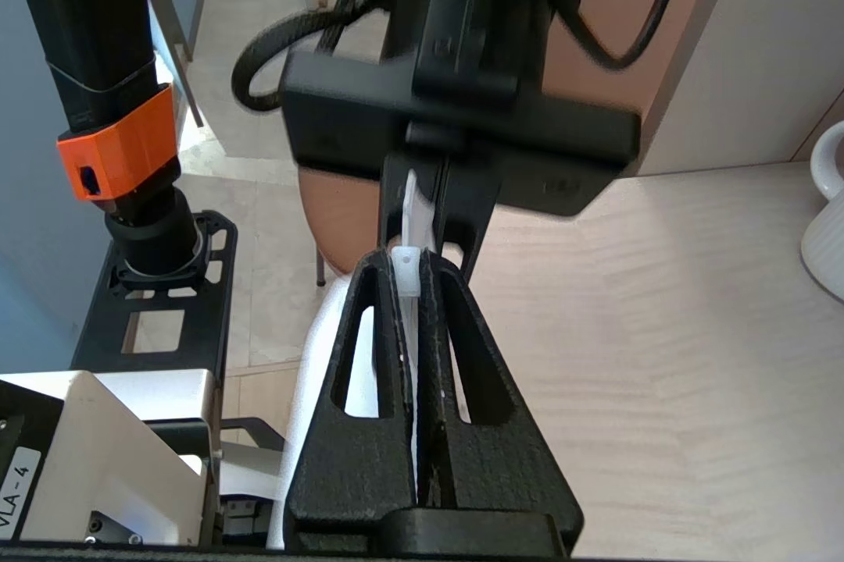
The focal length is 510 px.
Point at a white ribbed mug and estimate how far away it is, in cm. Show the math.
Location: (830, 244)
Endpoints: (830, 128), (830, 292)
Size in the image = 292 - 128 = 164 px
Real size: about 11.4 cm
Distance = focal length * real size / size in the image = 510 * 11.4 / 164 = 35.5 cm
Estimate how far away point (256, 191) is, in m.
1.744
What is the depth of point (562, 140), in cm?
15.5
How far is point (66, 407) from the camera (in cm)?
24.3
